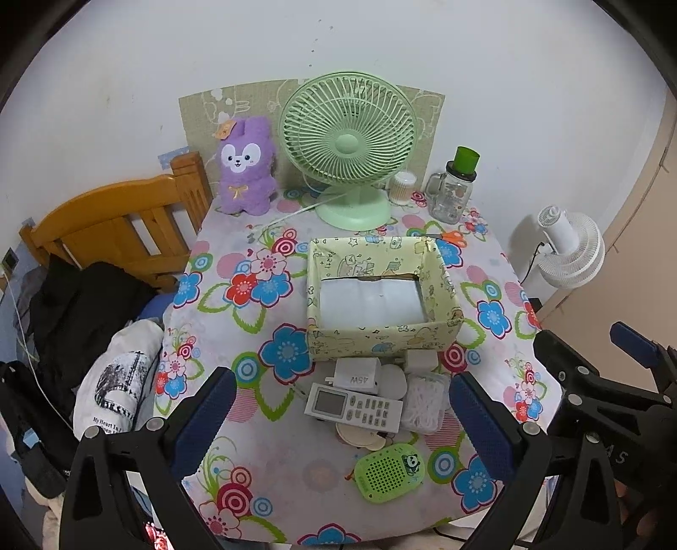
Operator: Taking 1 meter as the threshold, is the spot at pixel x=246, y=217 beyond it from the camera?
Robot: No
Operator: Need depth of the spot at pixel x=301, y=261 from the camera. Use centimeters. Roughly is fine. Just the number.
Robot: 48
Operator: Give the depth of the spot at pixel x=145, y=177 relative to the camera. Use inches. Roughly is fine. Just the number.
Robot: 20
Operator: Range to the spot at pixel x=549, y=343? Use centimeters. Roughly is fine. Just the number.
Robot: 11
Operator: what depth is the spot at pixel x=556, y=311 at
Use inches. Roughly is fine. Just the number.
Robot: 44
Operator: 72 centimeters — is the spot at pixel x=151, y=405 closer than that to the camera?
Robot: Yes
